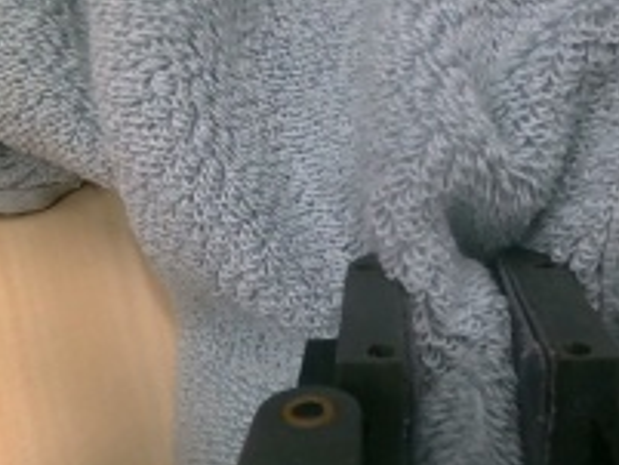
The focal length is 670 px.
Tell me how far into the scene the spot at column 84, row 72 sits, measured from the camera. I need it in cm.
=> Roughly 14.0cm.
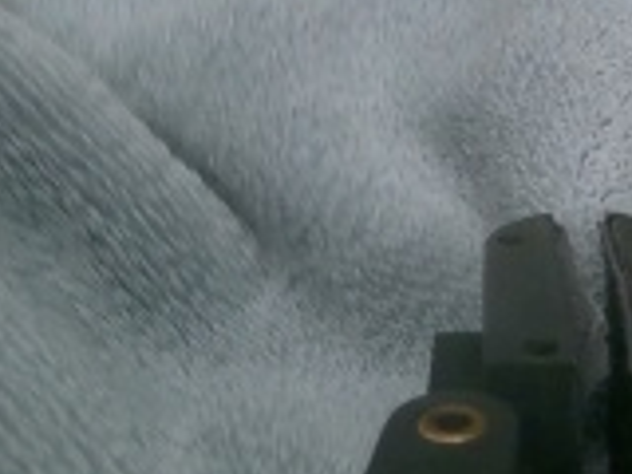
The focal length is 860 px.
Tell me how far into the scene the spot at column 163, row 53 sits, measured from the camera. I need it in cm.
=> Roughly 17.1cm.
